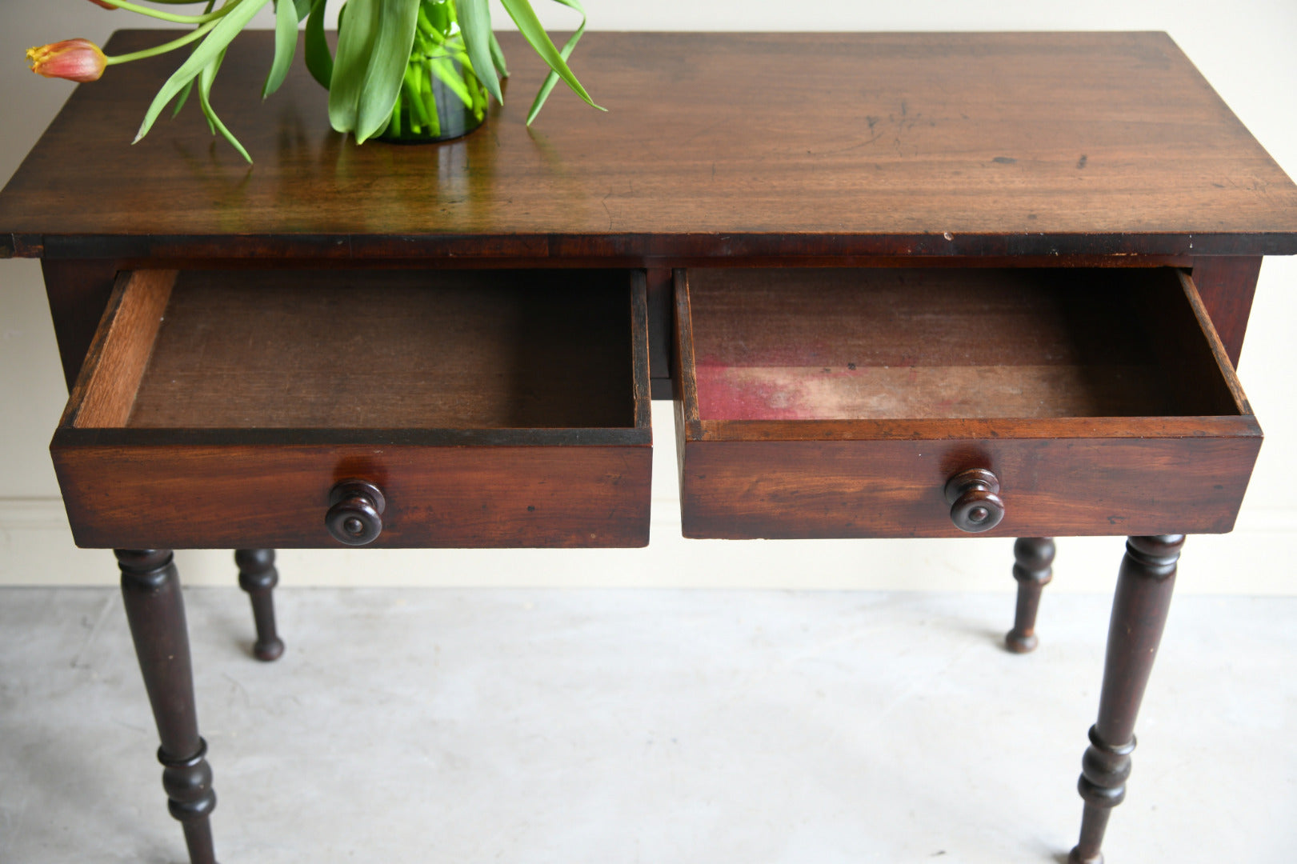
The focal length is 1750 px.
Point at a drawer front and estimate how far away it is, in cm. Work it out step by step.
Pixel: (309, 476)
Edge pixels: (65, 492), (646, 497)
Size in the image = sqrt((646 - 65)^2 + (497 - 492)^2) = 581 px
Actual size ≈ 41.0 cm
Depth = focal length * actual size / size in the image = 1750 * 41.0 / 581 = 123.5 cm
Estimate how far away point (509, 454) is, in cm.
121.2
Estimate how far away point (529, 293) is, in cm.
144.7
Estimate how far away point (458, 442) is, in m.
1.210
